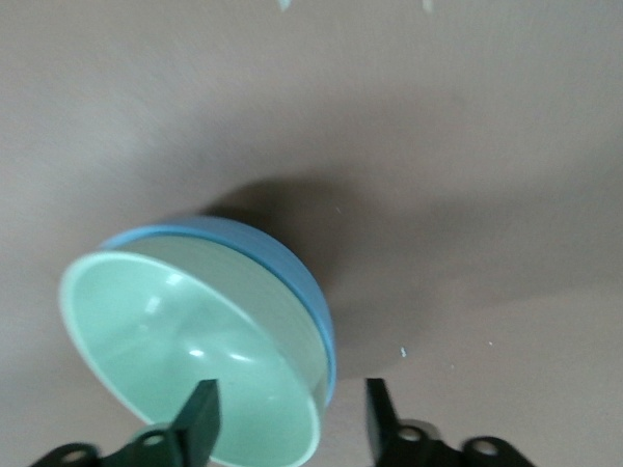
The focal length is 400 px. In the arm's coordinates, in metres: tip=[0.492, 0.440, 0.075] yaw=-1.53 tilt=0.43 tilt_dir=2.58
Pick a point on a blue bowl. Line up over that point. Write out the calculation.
Blue bowl: at (226, 232)
Going straight down, the gripper lands at: (331, 295)
Error right in the image ≈ -0.037 m
Error up in the image ≈ 0.056 m
Image right, in the arm's axes = (cos(yaw), sin(yaw)) = (cos(-1.53), sin(-1.53)) = (0.041, -0.999)
Image up, in the arm's axes = (-sin(yaw), cos(yaw)) = (0.999, 0.041)
Move = error right · image right + error up · image up = -0.037 · (0.041, -0.999) + 0.056 · (0.999, 0.041) = (0.054, 0.039) m
Goal = tip + move = (0.492, 0.440) + (0.054, 0.039) = (0.546, 0.479) m
Length of the move = √(0.054² + 0.039²) = 0.067 m
Lined up already (within 0.02 m)? 0.067 ≥ 0.02, so no
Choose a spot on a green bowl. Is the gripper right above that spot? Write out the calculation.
Green bowl: at (164, 313)
Going straight down, the gripper lands at: (331, 295)
Error right in the image ≈ -0.088 m
Error up in the image ≈ -0.005 m
Image right, in the arm's axes = (cos(yaw), sin(yaw)) = (cos(-1.53), sin(-1.53)) = (0.041, -0.999)
Image up, in the arm's axes = (-sin(yaw), cos(yaw)) = (0.999, 0.041)
Move = error right · image right + error up · image up = -0.088 · (0.041, -0.999) + (-0.005) · (0.999, 0.041) = (-0.009, 0.088) m
Goal = tip + move = (0.492, 0.440) + (-0.009, 0.088) = (0.483, 0.528) m
Length of the move = √((-0.009)² + 0.088²) = 0.088 m
Lined up (within 0.02 m)? 0.088 ≥ 0.02, so no
